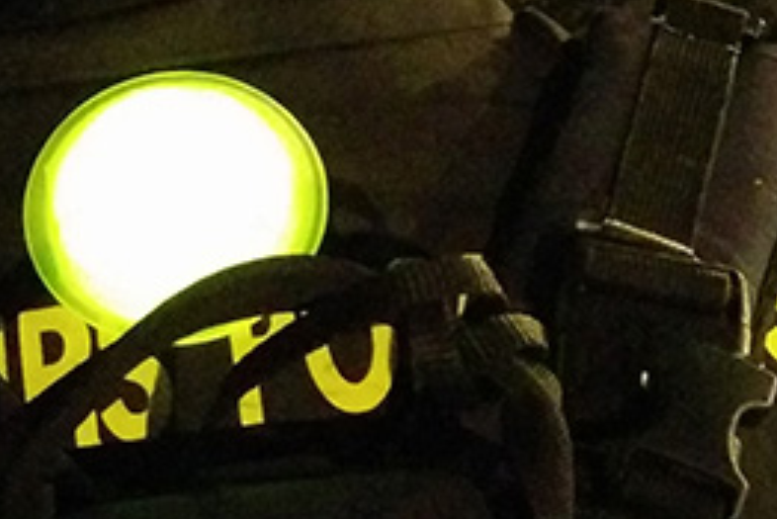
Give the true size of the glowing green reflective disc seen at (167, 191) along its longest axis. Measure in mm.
Around 92 millimetres, longest side.
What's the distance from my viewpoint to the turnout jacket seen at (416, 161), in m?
0.967 metres, roughly.
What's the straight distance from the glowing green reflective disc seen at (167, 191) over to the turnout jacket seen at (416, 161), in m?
~0.089 metres
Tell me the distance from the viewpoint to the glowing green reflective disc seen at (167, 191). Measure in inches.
Approximately 36.3 inches.
